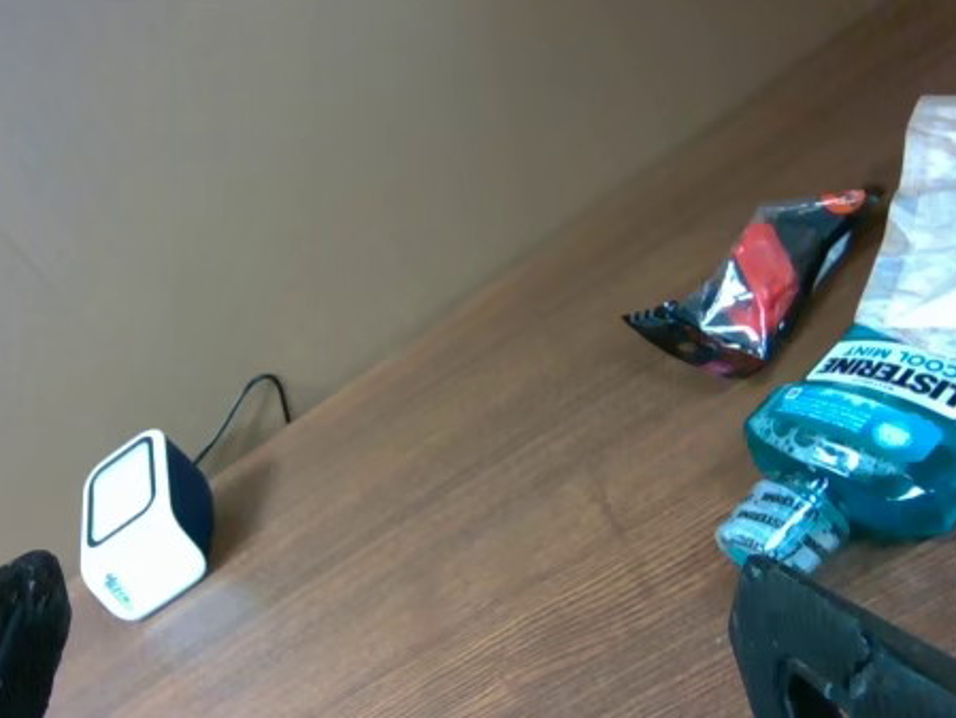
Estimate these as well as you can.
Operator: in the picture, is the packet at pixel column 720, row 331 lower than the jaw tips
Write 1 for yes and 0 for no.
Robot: 0.
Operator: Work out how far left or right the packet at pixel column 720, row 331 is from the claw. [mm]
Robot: Right: 168 millimeters.
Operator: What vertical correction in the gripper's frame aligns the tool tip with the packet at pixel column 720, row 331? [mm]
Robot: Down: 80 millimeters.
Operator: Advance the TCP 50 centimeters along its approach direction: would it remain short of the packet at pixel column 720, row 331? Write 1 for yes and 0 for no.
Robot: 0
